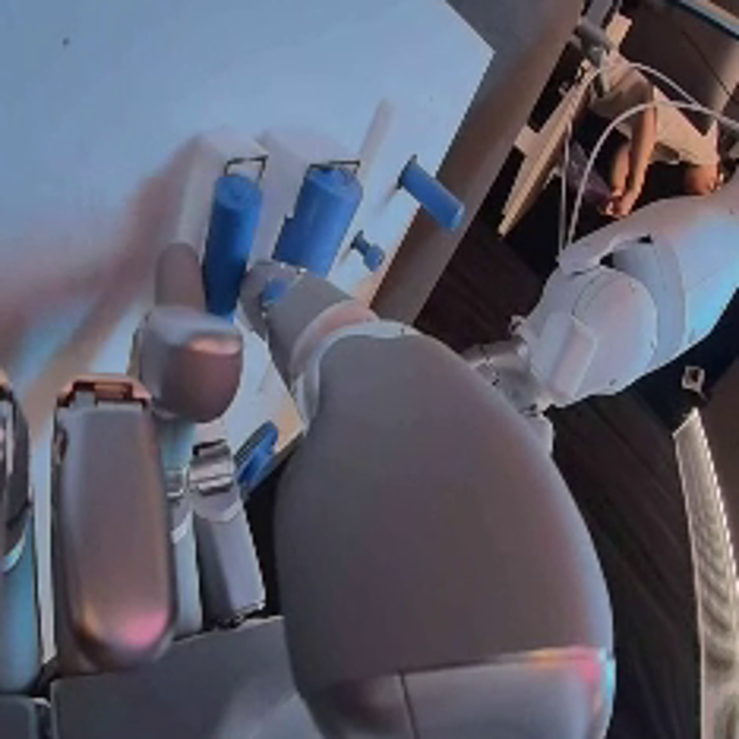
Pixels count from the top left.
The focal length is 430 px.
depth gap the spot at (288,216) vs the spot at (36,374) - 4.7 centimetres
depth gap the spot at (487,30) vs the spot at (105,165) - 18.8 centimetres
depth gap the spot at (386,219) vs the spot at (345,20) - 15.4 centimetres
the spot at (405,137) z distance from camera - 24.1 centimetres
